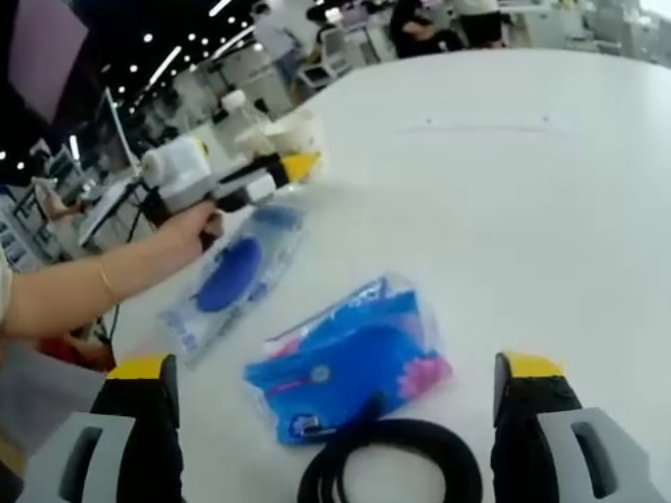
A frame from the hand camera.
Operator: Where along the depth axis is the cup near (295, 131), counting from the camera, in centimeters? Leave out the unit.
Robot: 30.4
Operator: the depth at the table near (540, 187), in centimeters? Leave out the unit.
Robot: 22.9
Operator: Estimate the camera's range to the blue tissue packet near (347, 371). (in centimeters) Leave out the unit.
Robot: 17.7
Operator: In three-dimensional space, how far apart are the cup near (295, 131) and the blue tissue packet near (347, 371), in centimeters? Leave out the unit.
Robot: 25.9
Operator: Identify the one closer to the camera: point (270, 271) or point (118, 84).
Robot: point (270, 271)
